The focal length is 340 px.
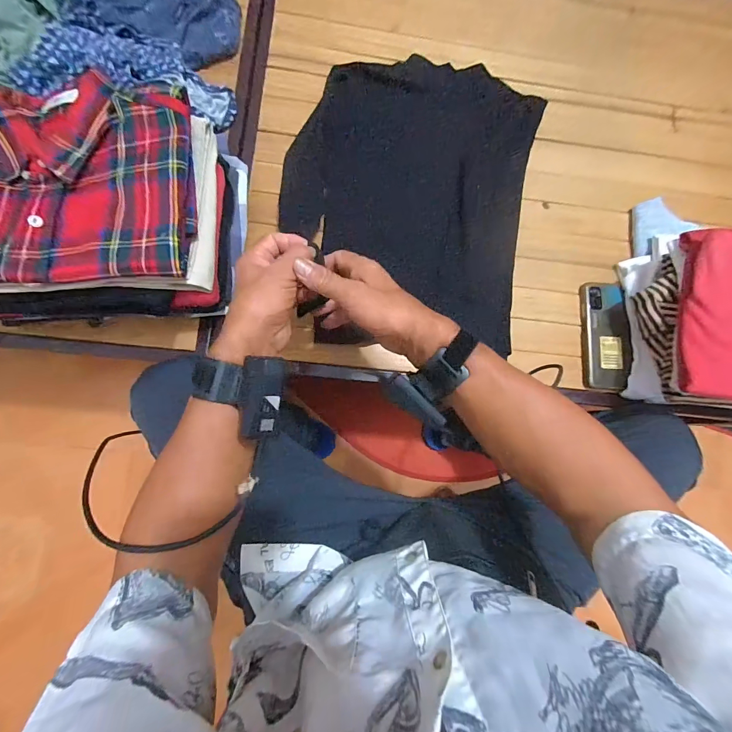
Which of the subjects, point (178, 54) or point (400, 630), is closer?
point (400, 630)

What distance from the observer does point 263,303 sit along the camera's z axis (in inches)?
12.26

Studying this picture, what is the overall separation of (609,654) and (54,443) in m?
2.030

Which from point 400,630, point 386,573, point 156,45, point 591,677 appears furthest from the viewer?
point 156,45

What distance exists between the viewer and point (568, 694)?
6.99 inches

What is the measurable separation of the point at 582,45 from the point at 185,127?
668mm

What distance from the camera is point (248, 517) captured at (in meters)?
0.406

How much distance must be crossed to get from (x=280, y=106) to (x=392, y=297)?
0.427 meters

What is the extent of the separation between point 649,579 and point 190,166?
0.550 meters

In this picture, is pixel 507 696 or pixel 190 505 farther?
pixel 190 505

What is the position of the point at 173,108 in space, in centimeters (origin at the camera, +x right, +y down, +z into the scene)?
(-21.0, -28.0, 37.4)

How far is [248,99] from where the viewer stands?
53.3 centimetres

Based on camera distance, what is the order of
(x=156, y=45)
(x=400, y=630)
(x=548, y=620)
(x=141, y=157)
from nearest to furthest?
1. (x=548, y=620)
2. (x=400, y=630)
3. (x=141, y=157)
4. (x=156, y=45)

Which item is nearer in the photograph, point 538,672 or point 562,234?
point 538,672

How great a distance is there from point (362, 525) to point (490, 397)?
0.822ft

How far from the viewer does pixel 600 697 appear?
6.67 inches

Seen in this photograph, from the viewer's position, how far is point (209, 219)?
407mm

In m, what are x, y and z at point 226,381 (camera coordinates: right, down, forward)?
(-0.122, 0.014, 0.301)

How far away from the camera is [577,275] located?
1.793ft

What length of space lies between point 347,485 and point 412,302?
0.894ft

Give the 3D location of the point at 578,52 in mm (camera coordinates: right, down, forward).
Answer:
(361, -532, 583)

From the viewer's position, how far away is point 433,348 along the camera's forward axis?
31.7cm

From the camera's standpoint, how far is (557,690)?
181 mm
